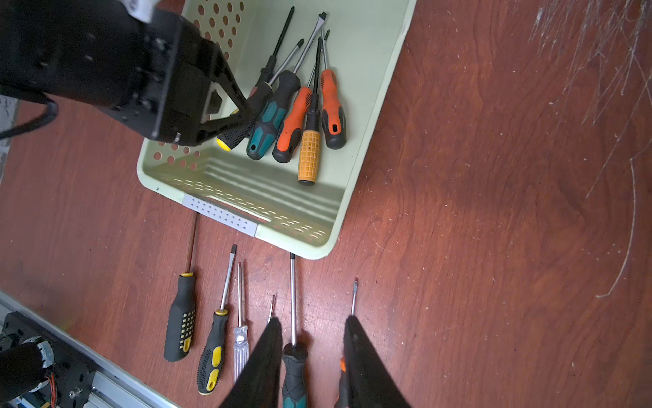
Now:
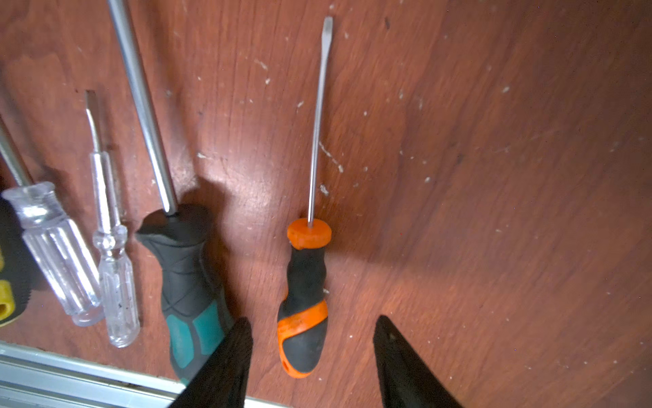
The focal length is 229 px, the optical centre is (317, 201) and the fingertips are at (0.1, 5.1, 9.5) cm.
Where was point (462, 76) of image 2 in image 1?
[407, 301]
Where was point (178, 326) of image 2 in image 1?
[289, 404]
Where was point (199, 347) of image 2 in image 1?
out of view
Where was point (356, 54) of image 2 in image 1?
[366, 291]
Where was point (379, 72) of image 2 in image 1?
[375, 297]
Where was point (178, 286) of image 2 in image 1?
[293, 382]
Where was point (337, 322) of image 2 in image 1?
out of view
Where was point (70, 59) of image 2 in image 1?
[270, 284]
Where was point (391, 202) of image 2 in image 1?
[387, 352]
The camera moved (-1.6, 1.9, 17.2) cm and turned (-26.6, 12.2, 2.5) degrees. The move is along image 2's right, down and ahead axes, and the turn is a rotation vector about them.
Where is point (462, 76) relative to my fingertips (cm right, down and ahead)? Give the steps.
In image 1: (407, 301)
Lens distortion: small
Without the rotation = (407, 301) rotated by (26.6, -12.2, -2.5) degrees = (350, 184)
Disparity in x = 350 - 462 = -112 px
Pixels from centre = 350 - 317 = 33 px
Depth = (focal length * move right - pixels from centre * move ahead) / disparity = (229 * (-1.6) - 33 * 17.2) / (-112) = (-366.4 - 567.6) / (-112) = -934 / (-112) = 8.3 cm
Right of the camera: about 5.3 cm
Down from the camera: about -4.3 cm
Offset = (right, down, depth) - fingertips = (5.3, -4.3, 8.3) - (0.1, 5.1, 9.5) = (5.2, -9.4, -1.2) cm
Between the fingers? no
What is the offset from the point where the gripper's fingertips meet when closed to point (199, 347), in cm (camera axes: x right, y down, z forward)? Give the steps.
In image 1: out of view, so can't triangulate
Estimated depth: about 10.6 cm
Right of the camera: about -5.5 cm
Down from the camera: about 6.3 cm
Offset = (right, down, depth) - fingertips = (-5.5, 6.3, 10.6) - (0.1, 5.1, 9.5) = (-5.6, 1.2, 1.1) cm
Between the fingers? no
